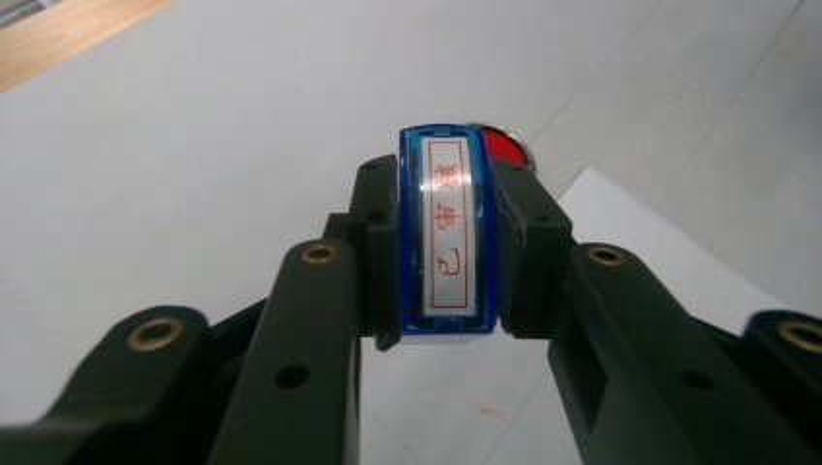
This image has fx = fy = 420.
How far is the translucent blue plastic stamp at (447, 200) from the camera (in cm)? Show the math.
Physical span ≈ 5.5 cm
Edge pixels: (447, 124), (447, 332)
Span in pixels = 332 − 124 = 208 px
Distance = focal length × physical span ÷ span in pixels = 420 × 5.5 ÷ 208 = 11.1 cm
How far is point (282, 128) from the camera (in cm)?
28.5
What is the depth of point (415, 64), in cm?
31.7
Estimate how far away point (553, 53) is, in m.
0.33
